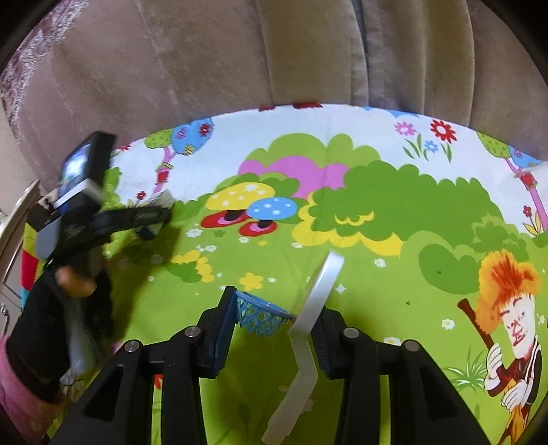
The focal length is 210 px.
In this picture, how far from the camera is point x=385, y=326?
12.5 cm
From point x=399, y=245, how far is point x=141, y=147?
46.7 cm
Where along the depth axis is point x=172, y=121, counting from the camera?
35.3 cm
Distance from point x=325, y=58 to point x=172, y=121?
31.5 cm
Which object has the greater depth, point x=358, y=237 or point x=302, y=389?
point x=358, y=237
